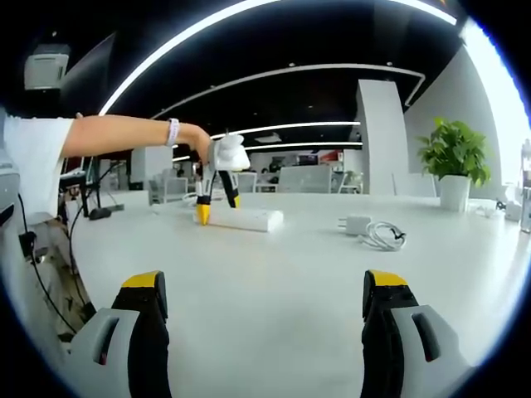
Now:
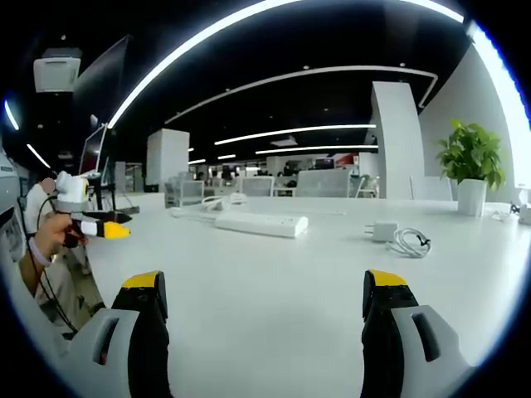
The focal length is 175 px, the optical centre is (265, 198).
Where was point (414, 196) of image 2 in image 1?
[397, 192]
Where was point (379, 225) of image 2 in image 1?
[352, 218]
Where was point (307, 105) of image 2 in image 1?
[291, 102]
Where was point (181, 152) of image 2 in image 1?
[165, 149]
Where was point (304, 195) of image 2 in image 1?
[286, 191]
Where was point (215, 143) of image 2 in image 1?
hidden
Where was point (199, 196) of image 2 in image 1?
[183, 193]
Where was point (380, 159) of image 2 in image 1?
[364, 156]
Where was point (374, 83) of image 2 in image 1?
[360, 81]
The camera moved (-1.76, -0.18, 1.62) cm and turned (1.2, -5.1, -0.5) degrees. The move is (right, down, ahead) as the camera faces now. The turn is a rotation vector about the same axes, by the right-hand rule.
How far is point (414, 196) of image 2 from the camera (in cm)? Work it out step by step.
In image 1: (397, 192)
Lens distortion: too large to triangulate
Estimated depth ≈ 94.6 cm
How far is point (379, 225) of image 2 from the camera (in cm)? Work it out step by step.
In image 1: (352, 218)
Lens distortion: too large to triangulate
Estimated depth ≈ 26.3 cm
